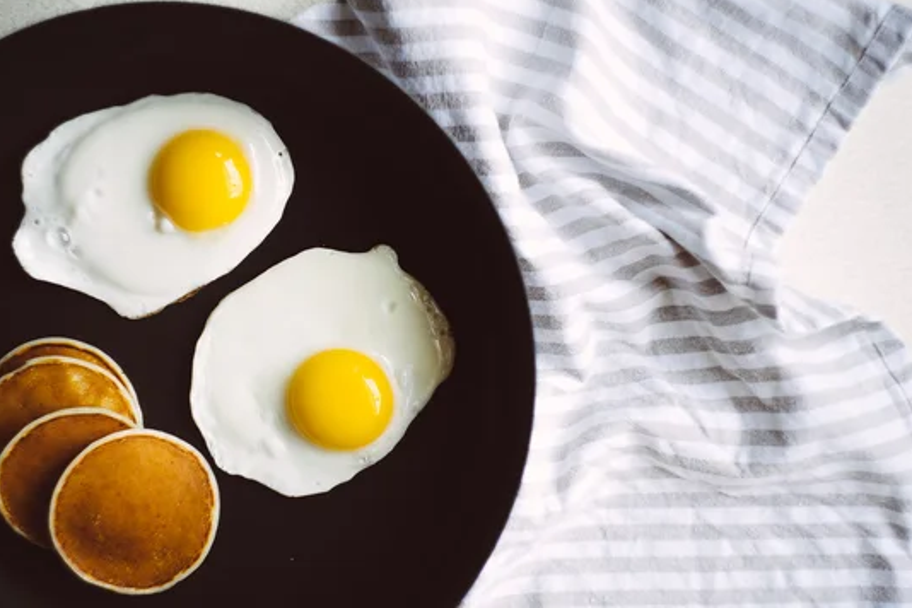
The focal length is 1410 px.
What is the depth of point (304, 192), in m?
0.535
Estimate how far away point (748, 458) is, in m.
0.543
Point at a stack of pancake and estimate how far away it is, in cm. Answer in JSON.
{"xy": [91, 468], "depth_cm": 49.4}
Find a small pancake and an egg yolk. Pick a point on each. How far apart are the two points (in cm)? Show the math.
Small pancake: pixel (135, 511), depth ≈ 50.2 cm
Egg yolk: pixel (339, 400), depth ≈ 51.6 cm
Offset in the image plane ≈ 8.1 cm
Depth offset = 51.6 − 50.2 = 1.4 cm
Total distance = √(offset in the image plane² + depth offset²) = √(8.1² + 1.4²) = 8.2 cm
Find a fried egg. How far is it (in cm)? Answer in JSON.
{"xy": [151, 200], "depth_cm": 52.2}
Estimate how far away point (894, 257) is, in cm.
56.3
